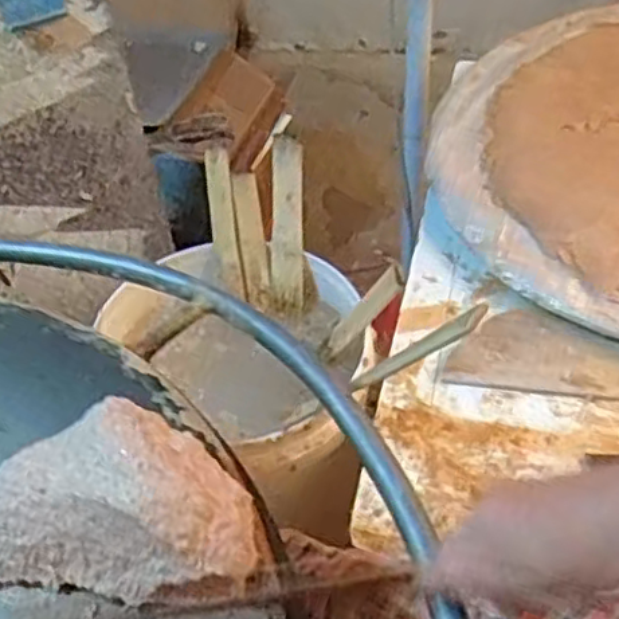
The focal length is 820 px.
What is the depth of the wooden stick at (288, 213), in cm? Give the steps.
Endpoints: (283, 134), (289, 314)
True size ≈ 19.8 cm
Apparent size = sqrt((289 - 283)^2 + (314 - 134)^2) = 180 px
Depth = focal length * true size / apparent size = 820 * 19.8 / 180 = 90.2 cm
